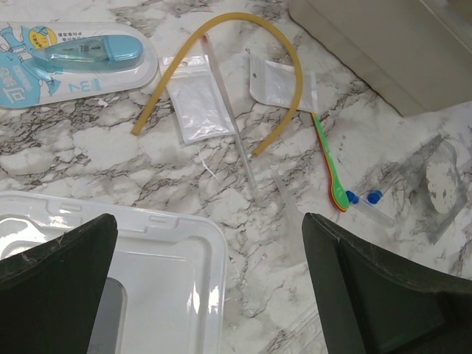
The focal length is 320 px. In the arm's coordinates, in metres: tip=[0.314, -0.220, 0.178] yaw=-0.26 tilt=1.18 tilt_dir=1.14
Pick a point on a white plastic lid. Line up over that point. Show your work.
White plastic lid: pixel (154, 251)
Spot straight below the gripper: (151, 244)
Offset right in the picture ≈ 0.004 m
Offset up in the picture ≈ -0.006 m
Picture right, in the arm's axes = (cos(yaw), sin(yaw)) = (cos(-0.26), sin(-0.26)) = (0.966, -0.257)
Picture up, in the arm's axes = (-sin(yaw), cos(yaw)) = (0.257, 0.966)
Move = offset right × picture right + offset up × picture up = 0.004 × (0.966, -0.257) + (-0.006) × (0.257, 0.966) = (0.002, -0.007) m
Goal = tip + move = (0.314, -0.220) + (0.002, -0.007) = (0.316, -0.227) m
Length of the move = √(0.002² + (-0.007)²) = 0.007 m
Lined up to begin with (within 0.02 m)? 0.007 < 0.02, so yes
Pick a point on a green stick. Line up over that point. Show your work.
Green stick: pixel (338, 193)
Spot straight below the gripper: (151, 244)
Offset right in the picture ≈ 0.222 m
Offset up in the picture ≈ 0.066 m
Picture right, in the arm's axes = (cos(yaw), sin(yaw)) = (cos(-0.26), sin(-0.26)) = (0.966, -0.257)
Picture up, in the arm's axes = (-sin(yaw), cos(yaw)) = (0.257, 0.966)
Move = offset right × picture right + offset up × picture up = 0.222 × (0.966, -0.257) + 0.066 × (0.257, 0.966) = (0.231, 0.007) m
Goal = tip + move = (0.314, -0.220) + (0.231, 0.007) = (0.545, -0.213) m
Length of the move = √(0.231² + 0.007²) = 0.231 m
Lined up to begin with (within 0.02 m)? 0.231 ≥ 0.02, so no
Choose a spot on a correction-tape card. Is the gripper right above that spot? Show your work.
Correction-tape card: pixel (51, 60)
Spot straight below the gripper: (151, 244)
Offset right in the picture ≈ -0.097 m
Offset up in the picture ≈ 0.155 m
Picture right, in the arm's axes = (cos(yaw), sin(yaw)) = (cos(-0.26), sin(-0.26)) = (0.966, -0.257)
Picture up, in the arm's axes = (-sin(yaw), cos(yaw)) = (0.257, 0.966)
Move = offset right × picture right + offset up × picture up = -0.097 × (0.966, -0.257) + 0.155 × (0.257, 0.966) = (-0.054, 0.175) m
Goal = tip + move = (0.314, -0.220) + (-0.054, 0.175) = (0.260, -0.045) m
Length of the move = √((-0.054)² + 0.175²) = 0.183 m
Lined up (within 0.02 m)? 0.183 ≥ 0.02, so no
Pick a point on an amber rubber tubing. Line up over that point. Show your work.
Amber rubber tubing: pixel (295, 66)
Spot straight below the gripper: (151, 244)
Offset right in the picture ≈ 0.163 m
Offset up in the picture ≈ 0.220 m
Picture right, in the arm's axes = (cos(yaw), sin(yaw)) = (cos(-0.26), sin(-0.26)) = (0.966, -0.257)
Picture up, in the arm's axes = (-sin(yaw), cos(yaw)) = (0.257, 0.966)
Move = offset right × picture right + offset up × picture up = 0.163 × (0.966, -0.257) + 0.220 × (0.257, 0.966) = (0.214, 0.171) m
Goal = tip + move = (0.314, -0.220) + (0.214, 0.171) = (0.528, -0.049) m
Length of the move = √(0.214² + 0.171²) = 0.274 m
Lined up to begin with (within 0.02 m)? 0.274 ≥ 0.02, so no
